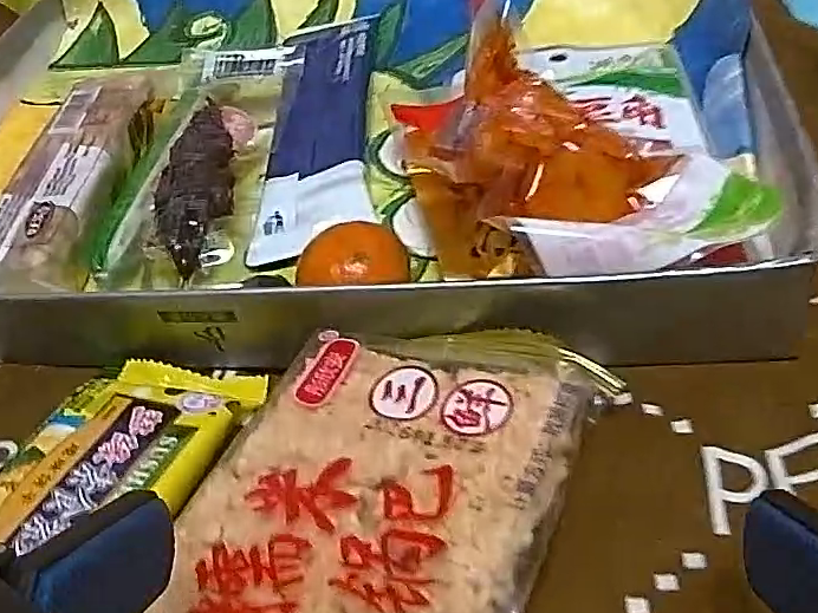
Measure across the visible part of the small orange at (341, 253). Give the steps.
Real size ≈ 3.2 cm
Edges: (301, 255), (407, 252)
Apparent size = sqrt((407 - 301)^2 + (255 - 252)^2) = 106 px
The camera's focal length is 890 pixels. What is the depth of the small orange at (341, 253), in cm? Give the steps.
Distance from the camera = focal length * real size / apparent size = 890 * 3.2 / 106 = 26.9 cm
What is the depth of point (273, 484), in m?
0.188
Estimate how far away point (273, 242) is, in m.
0.290
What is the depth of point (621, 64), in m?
0.341
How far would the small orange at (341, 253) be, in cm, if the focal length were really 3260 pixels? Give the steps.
Distance from the camera = focal length * real size / apparent size = 3260 * 3.2 / 106 = 98.4 cm
